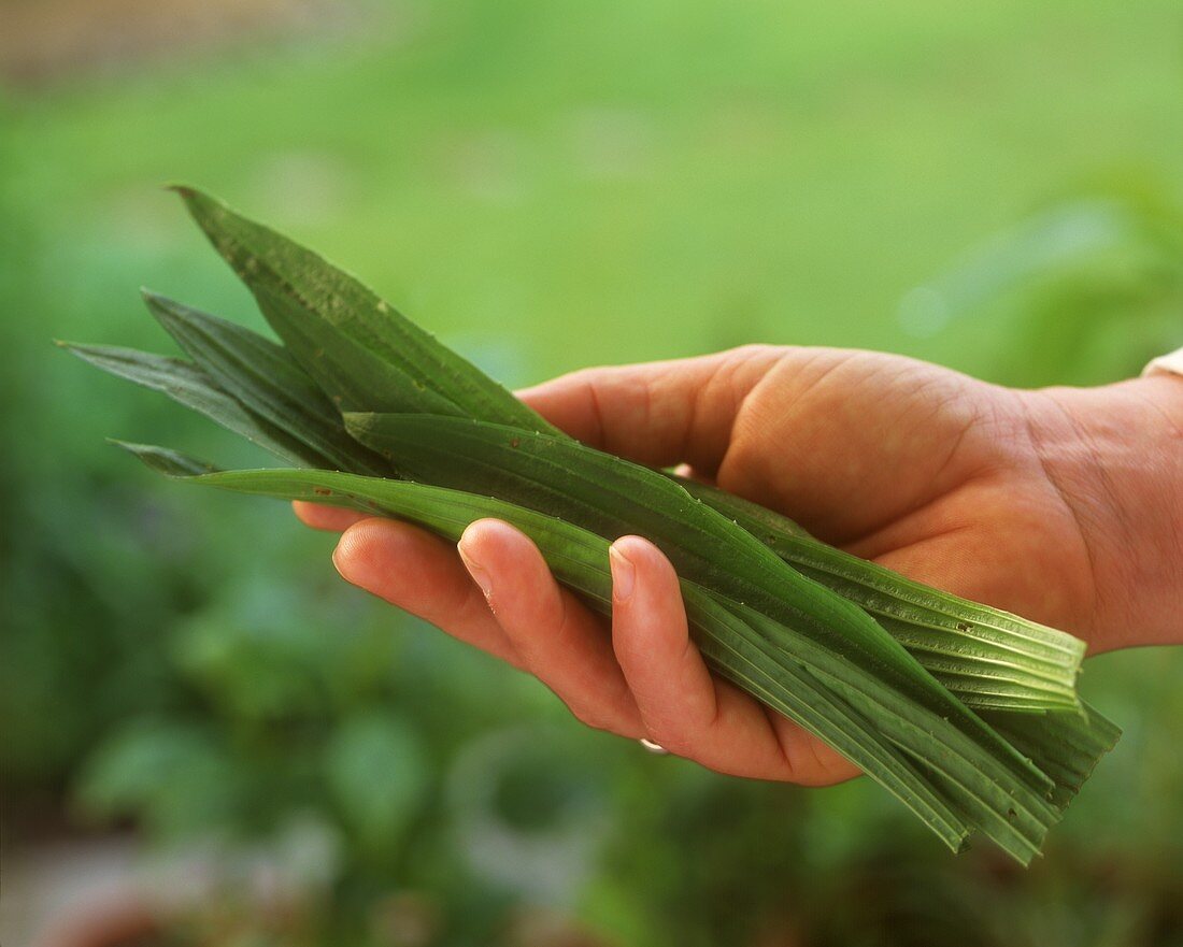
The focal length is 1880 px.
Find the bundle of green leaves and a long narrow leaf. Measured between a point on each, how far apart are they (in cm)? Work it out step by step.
Bundle of green leaves: at (574, 500), depth ≈ 40.9 cm
Long narrow leaf: at (596, 585), depth ≈ 39.0 cm
Difference in the image plane ≈ 1.8 cm
Depth difference = 40.9 − 39.0 = 1.9 cm
Total distance = √(difference in the image plane² + depth difference²) = √(1.8² + 1.9²) = 2.6 cm
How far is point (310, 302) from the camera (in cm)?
42.3
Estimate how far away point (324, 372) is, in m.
0.422
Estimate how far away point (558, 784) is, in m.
0.604
